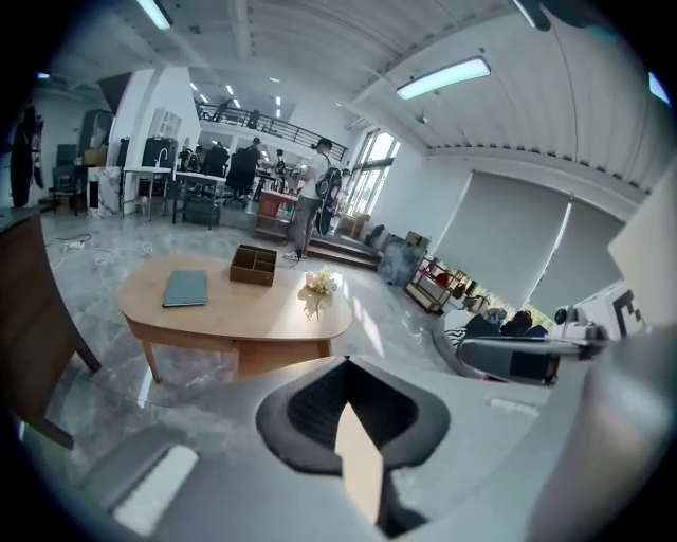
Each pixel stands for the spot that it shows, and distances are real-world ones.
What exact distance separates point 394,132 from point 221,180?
3.074 meters

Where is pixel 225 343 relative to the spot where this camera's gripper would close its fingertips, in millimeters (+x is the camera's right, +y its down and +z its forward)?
(-400, 178, 332)

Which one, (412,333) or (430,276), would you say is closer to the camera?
(412,333)

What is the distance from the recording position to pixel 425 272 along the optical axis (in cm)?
257.4

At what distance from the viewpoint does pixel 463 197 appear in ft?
7.151

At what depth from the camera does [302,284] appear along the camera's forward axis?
2.656 feet

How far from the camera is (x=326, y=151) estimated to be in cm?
170.5

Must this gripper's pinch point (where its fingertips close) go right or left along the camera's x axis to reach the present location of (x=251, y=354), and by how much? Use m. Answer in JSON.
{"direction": "left", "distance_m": 0.327}

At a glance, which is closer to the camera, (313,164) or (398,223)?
(313,164)

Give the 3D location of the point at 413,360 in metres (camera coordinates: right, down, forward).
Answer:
(0.600, 0.731, 1.200)

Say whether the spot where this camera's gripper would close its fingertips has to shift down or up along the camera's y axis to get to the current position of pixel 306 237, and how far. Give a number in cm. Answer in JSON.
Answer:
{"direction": "up", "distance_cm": 55.7}

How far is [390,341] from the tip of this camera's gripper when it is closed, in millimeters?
1414

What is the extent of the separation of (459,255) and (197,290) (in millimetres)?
3009

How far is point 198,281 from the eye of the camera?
1.653 feet

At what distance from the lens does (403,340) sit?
1420mm

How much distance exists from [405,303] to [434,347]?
32.39 inches

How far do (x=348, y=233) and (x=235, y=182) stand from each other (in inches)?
113.68

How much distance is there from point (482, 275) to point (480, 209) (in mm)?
1058

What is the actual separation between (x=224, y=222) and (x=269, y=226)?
2.729 ft

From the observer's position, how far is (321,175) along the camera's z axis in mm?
1684

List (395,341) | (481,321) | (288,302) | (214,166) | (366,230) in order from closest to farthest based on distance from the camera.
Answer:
1. (288,302)
2. (395,341)
3. (481,321)
4. (214,166)
5. (366,230)

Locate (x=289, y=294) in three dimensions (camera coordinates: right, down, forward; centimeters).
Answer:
(-23.9, 9.1, 69.4)

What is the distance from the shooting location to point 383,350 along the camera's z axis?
3.956 ft

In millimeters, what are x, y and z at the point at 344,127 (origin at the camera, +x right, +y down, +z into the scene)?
(68, -5550, 4741)

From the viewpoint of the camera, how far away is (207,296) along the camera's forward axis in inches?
18.85

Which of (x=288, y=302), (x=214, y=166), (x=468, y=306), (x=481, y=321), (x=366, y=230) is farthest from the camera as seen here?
(x=366, y=230)

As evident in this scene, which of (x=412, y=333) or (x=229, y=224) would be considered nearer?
(x=412, y=333)
